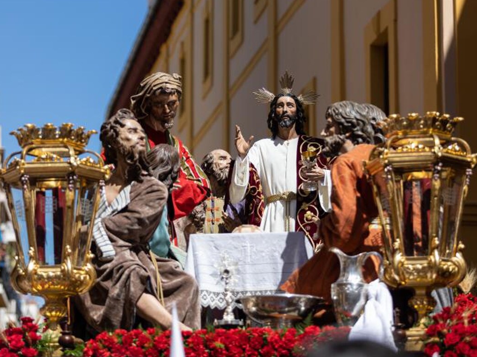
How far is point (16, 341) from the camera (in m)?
13.207
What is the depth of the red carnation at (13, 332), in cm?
1335.7
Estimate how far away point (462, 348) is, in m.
12.339
